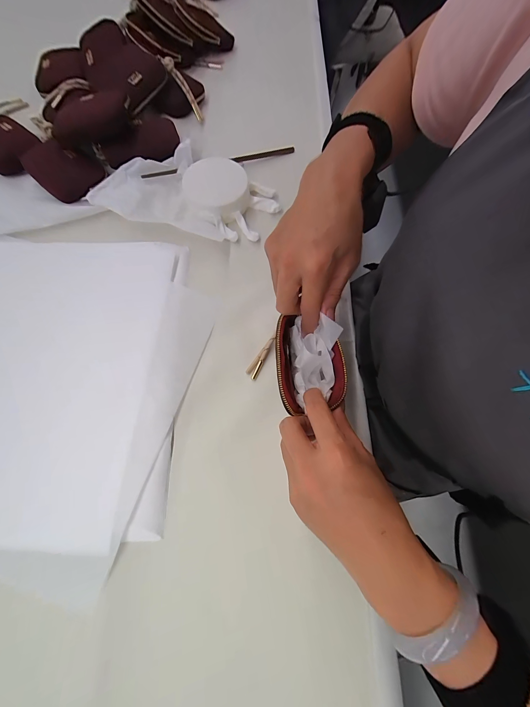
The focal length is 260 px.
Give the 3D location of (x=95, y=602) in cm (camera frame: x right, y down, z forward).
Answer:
(-16.2, 23.7, 24.7)

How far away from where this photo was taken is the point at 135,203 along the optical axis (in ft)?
1.225

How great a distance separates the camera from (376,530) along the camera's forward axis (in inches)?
6.88

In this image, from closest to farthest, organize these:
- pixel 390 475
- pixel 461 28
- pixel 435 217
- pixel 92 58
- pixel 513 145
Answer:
pixel 513 145, pixel 435 217, pixel 461 28, pixel 390 475, pixel 92 58

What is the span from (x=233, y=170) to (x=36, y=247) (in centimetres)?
30.5

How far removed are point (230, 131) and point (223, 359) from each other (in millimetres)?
711

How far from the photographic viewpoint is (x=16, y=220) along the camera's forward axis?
1.238 ft

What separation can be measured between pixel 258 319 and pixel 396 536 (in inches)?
10.19

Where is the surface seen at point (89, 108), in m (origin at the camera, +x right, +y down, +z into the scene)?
(-0.260, -0.364, 0.386)

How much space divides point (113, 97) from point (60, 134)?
10.0 cm

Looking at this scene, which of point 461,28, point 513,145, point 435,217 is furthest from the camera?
point 461,28

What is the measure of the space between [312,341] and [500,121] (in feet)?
0.612

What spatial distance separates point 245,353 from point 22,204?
0.414m

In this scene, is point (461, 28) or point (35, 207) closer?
point (461, 28)

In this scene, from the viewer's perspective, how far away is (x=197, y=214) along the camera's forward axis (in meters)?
0.365

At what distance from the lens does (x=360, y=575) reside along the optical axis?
17.7cm

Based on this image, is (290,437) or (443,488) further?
(443,488)

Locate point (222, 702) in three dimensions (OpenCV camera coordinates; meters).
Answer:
(-0.038, 0.311, 0.231)

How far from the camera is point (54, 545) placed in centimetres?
25.3

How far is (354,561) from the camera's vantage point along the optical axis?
0.180 m

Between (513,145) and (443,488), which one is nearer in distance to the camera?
(513,145)

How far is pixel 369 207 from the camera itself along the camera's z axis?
0.277 m

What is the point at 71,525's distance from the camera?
0.258 metres
